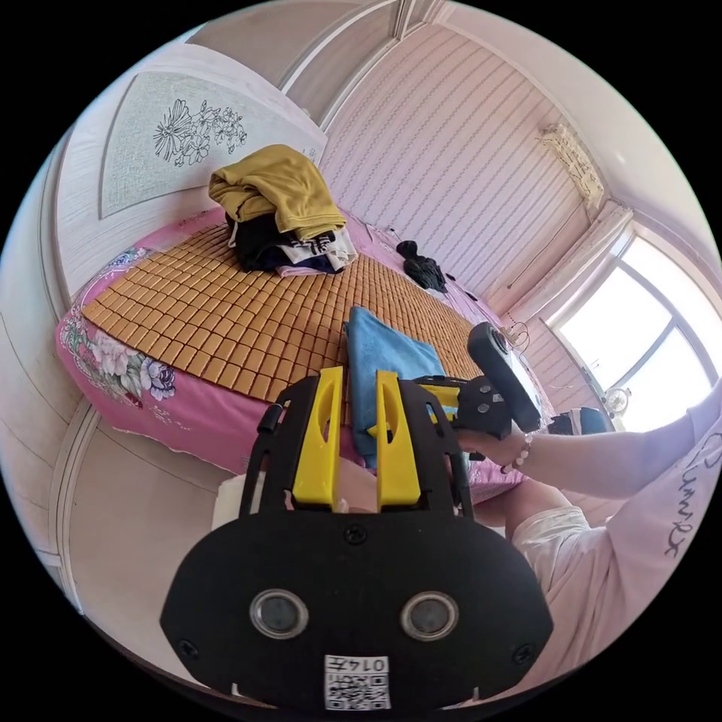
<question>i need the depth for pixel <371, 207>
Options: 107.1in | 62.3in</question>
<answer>62.3in</answer>
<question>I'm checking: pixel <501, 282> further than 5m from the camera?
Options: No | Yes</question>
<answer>No</answer>
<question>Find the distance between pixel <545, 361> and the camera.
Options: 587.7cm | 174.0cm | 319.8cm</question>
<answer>174.0cm</answer>
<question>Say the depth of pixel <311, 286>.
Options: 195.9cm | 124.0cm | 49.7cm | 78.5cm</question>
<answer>49.7cm</answer>
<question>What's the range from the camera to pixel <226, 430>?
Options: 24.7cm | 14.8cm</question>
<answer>24.7cm</answer>
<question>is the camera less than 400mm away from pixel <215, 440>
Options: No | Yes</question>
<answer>Yes</answer>
